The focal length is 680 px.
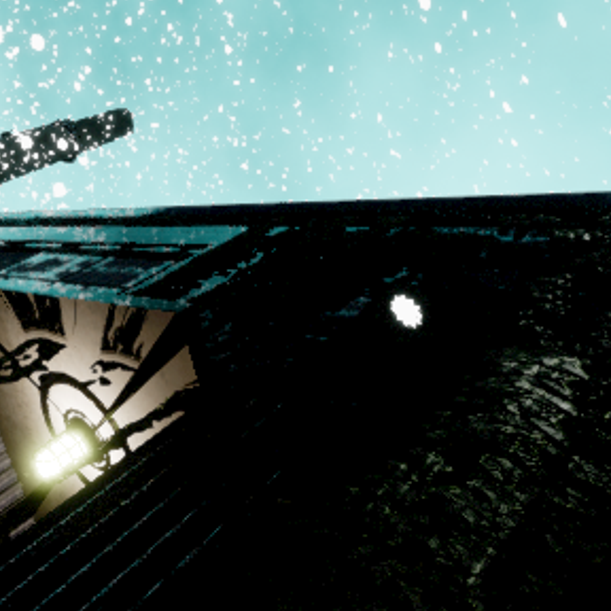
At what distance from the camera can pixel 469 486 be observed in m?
2.09

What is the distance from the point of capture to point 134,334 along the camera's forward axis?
3697 millimetres

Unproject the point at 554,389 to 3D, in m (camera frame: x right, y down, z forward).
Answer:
(0.82, 0.28, 2.48)

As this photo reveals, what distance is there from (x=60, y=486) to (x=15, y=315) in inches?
64.4

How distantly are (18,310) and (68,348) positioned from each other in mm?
568

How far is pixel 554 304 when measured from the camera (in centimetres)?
329

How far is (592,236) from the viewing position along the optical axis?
3.92 m

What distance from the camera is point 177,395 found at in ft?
11.6

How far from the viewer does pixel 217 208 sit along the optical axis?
22.6 feet

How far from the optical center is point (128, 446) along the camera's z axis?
14.2ft

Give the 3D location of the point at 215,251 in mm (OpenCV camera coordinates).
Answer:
(-774, -459, 5671)

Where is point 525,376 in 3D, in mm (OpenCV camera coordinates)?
(757, 248, 2572)

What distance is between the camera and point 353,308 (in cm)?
426

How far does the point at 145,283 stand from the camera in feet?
18.3
